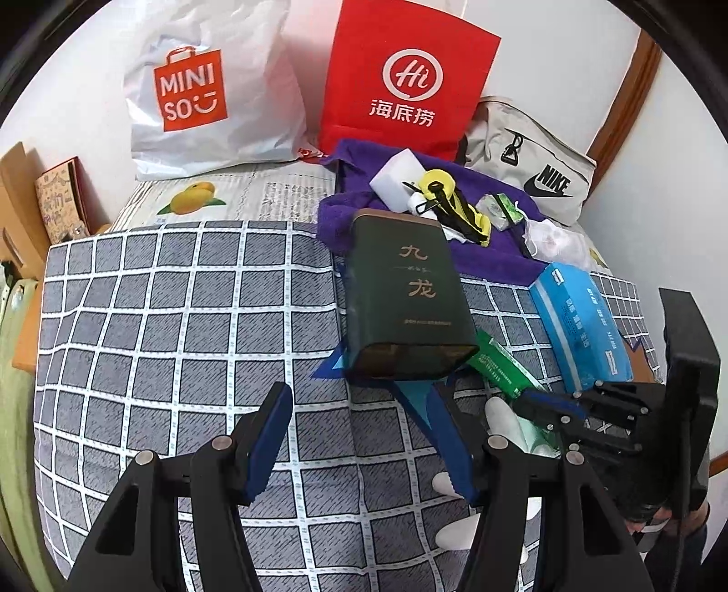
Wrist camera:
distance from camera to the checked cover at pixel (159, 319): 7.4 inches.
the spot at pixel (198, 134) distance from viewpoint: 9.1 inches.
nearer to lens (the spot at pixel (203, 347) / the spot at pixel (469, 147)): The spot at pixel (203, 347).
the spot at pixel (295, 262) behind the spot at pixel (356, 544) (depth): 4.2 inches.
